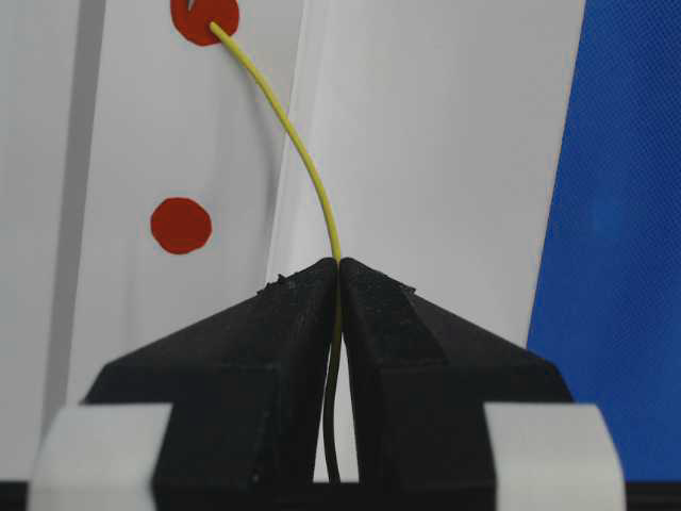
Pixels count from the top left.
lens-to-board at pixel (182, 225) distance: 19 centimeters
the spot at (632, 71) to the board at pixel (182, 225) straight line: 15 centimeters
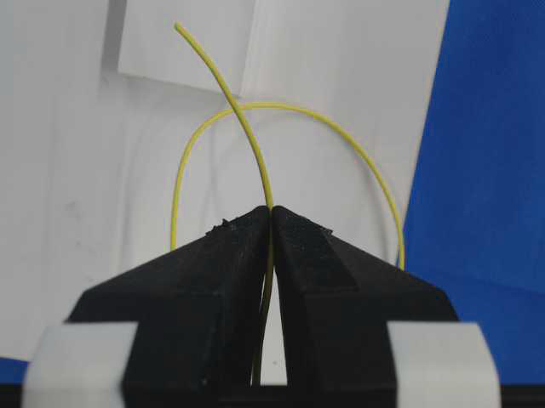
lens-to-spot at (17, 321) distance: 27 centimeters
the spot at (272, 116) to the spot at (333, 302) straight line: 19 centimeters
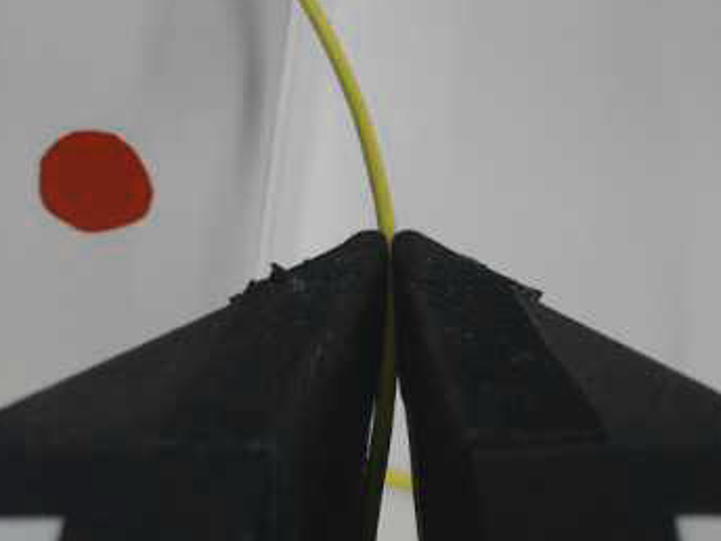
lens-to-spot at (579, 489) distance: 7 centimeters
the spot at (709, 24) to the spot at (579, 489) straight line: 15 centimeters
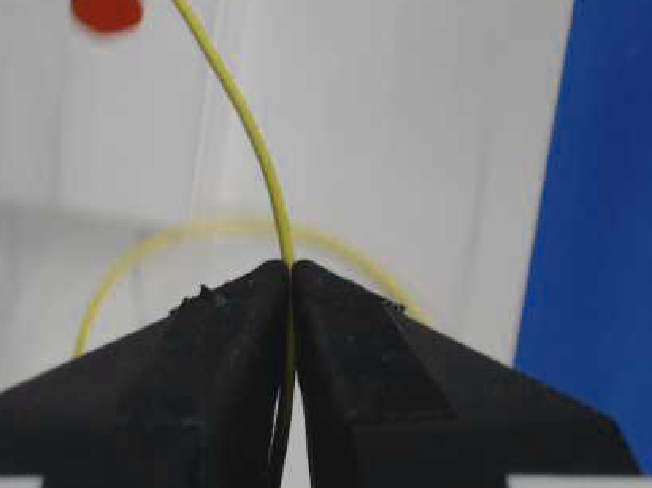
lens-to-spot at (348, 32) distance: 26 centimeters
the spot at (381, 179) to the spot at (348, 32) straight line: 4 centimeters
